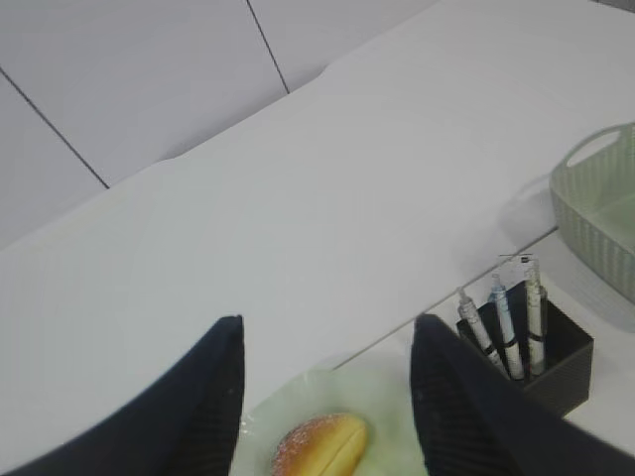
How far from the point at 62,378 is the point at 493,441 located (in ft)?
2.376

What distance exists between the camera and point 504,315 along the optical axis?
402mm

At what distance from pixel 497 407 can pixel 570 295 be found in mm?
488

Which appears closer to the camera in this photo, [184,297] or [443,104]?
[184,297]

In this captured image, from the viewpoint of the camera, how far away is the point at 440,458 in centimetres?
9.6

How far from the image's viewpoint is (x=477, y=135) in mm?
708

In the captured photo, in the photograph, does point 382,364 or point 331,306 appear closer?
point 382,364

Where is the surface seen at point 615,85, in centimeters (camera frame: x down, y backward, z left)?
(-18.8, -68.1, -41.2)

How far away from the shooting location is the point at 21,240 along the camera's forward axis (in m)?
0.931

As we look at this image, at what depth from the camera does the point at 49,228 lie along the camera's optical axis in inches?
36.42

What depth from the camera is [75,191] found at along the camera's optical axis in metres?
0.934

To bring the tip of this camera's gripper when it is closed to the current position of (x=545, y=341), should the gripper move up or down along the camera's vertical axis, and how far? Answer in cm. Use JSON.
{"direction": "down", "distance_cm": 6.7}

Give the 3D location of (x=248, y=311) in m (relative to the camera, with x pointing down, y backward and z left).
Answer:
(0.117, -0.631, 0.090)

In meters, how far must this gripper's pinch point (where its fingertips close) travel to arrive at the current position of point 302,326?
0.479

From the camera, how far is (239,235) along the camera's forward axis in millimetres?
734

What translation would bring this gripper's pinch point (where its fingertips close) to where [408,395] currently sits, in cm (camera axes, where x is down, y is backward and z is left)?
(12.6, -32.4, -8.0)

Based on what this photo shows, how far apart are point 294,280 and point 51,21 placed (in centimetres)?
55.2

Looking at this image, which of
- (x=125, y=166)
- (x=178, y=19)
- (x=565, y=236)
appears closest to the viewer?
(x=565, y=236)

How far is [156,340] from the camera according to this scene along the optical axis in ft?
2.139

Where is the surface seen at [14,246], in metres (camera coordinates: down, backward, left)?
(0.047, -0.925, 0.570)

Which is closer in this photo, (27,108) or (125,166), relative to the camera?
(27,108)

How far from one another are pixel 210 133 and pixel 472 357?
0.937 metres

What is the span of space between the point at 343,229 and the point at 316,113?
0.986 ft

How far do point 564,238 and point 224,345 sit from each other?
1.687 ft

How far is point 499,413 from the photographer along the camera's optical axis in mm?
76

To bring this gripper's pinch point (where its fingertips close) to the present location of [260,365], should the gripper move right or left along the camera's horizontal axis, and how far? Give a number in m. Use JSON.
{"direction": "left", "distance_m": 0.070}

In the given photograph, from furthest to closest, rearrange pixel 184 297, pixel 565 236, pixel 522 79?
pixel 522 79 → pixel 184 297 → pixel 565 236
